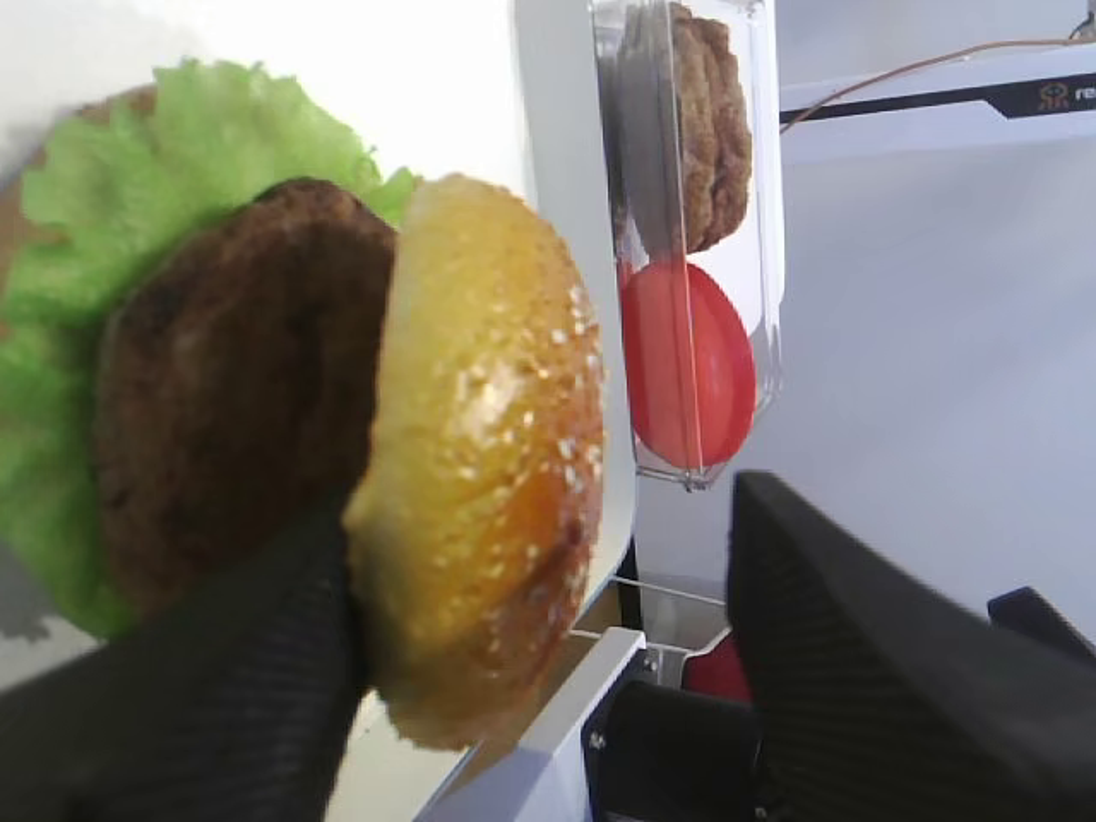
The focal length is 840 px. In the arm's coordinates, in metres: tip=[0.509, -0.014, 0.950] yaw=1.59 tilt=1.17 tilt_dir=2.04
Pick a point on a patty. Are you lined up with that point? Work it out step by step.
Patty: pixel (242, 386)
Spot straight below the gripper: (557, 565)
Offset right in the picture ≈ -0.010 m
Offset up in the picture ≈ 0.026 m
Picture right, in the arm's axes = (cos(yaw), sin(yaw)) = (cos(1.59), sin(1.59)) = (-0.019, 1.000)
Picture up, in the arm's axes = (-sin(yaw), cos(yaw)) = (-1.000, -0.019)
Move = offset right · picture right + offset up · picture up = -0.010 · (-0.019, 1.000) + 0.026 · (-1.000, -0.019) = (-0.026, -0.010) m
New position = tip + move = (0.509, -0.014) + (-0.026, -0.010) = (0.483, -0.024) m
Length of the move = √((-0.026)² + (-0.010)²) = 0.028 m
Lined up (within 0.02 m)? 0.028 ≥ 0.02, so no
